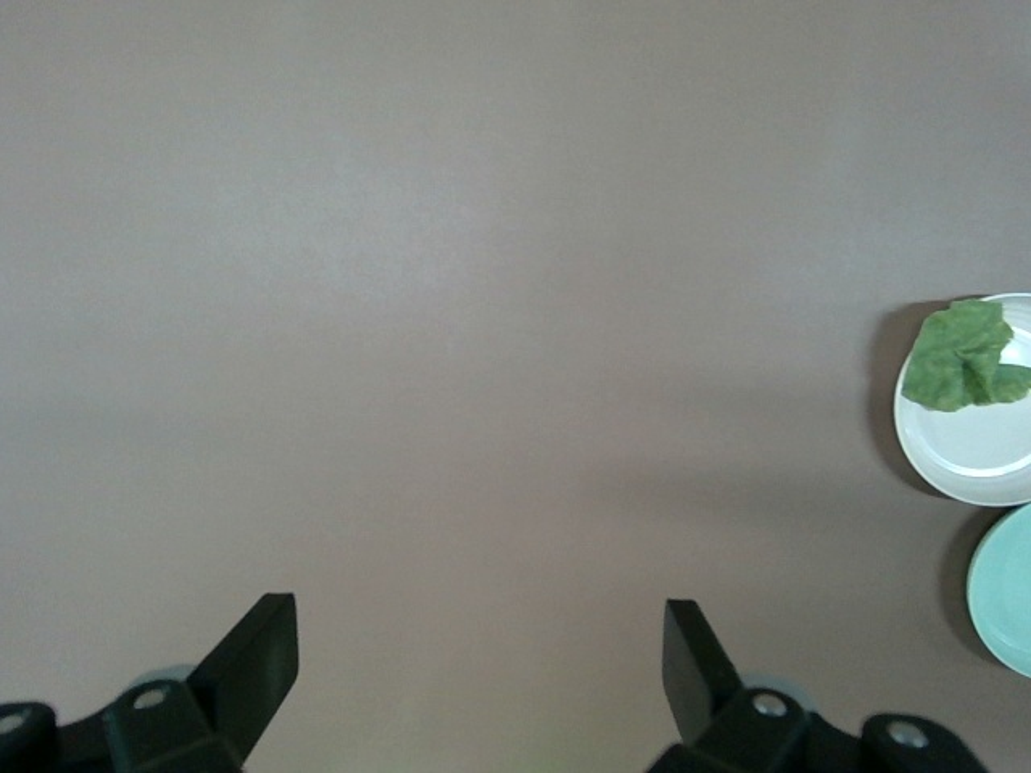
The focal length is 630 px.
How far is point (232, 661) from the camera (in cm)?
11.9
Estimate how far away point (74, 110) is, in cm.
59.8
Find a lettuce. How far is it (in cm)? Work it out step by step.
Pixel: (954, 371)
Edges: (953, 303), (970, 404)
Apparent size = sqrt((970 - 953)^2 + (404 - 303)^2) = 102 px
Actual size ≈ 9.8 cm
Depth = focal length * actual size / apparent size = 630 * 9.8 / 102 = 60.5 cm
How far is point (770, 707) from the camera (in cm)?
10.3
